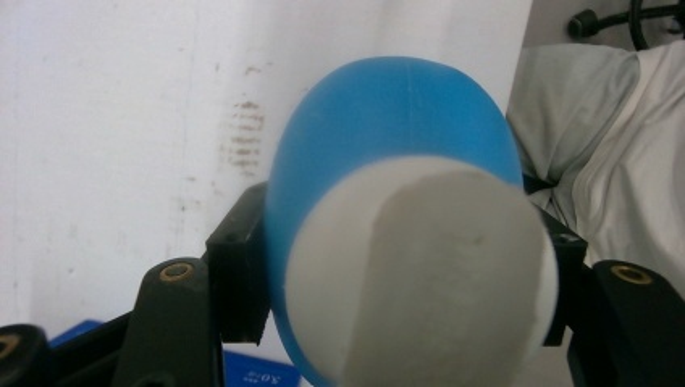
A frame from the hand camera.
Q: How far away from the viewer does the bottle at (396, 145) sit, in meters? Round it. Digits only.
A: 0.07
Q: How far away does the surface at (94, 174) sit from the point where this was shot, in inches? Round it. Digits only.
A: 14
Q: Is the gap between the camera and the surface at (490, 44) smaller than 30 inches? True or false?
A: True.
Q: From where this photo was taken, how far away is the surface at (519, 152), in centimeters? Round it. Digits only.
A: 50
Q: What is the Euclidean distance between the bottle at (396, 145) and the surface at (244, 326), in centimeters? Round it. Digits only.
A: 5
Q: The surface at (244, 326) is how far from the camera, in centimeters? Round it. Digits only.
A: 8
